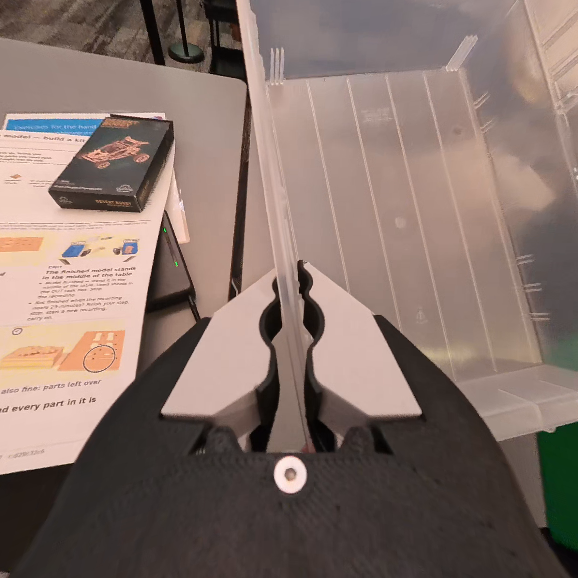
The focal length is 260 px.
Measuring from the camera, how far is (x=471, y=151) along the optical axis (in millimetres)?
215

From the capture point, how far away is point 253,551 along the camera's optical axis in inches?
1.57

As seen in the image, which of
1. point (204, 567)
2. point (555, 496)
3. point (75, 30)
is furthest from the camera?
point (75, 30)

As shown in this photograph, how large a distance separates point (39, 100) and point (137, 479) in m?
0.620

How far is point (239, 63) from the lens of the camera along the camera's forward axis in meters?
1.817

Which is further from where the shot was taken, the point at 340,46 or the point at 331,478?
the point at 340,46

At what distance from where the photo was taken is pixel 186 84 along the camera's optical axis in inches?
20.34

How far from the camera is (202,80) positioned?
1.751 feet

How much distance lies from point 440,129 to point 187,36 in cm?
279.7

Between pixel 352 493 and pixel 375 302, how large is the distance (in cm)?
16.1

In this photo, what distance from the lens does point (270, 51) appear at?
0.197 metres

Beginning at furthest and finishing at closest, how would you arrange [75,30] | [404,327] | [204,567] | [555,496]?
[75,30], [555,496], [404,327], [204,567]

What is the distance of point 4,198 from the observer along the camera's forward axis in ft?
1.032

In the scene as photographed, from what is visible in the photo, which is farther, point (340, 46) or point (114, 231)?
point (114, 231)

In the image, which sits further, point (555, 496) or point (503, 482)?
point (555, 496)

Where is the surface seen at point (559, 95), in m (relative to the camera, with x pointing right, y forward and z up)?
(0.180, 0.174, 0.128)

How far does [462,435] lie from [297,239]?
0.525ft

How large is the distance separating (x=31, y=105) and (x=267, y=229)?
42.2 centimetres

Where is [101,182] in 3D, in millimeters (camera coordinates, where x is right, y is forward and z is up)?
(-218, 310, 123)

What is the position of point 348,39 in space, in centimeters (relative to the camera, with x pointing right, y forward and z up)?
(4.5, 19.9, 18.7)

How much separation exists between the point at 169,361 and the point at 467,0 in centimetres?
29.9

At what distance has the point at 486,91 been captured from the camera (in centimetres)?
21.1

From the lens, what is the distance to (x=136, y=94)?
18.70 inches
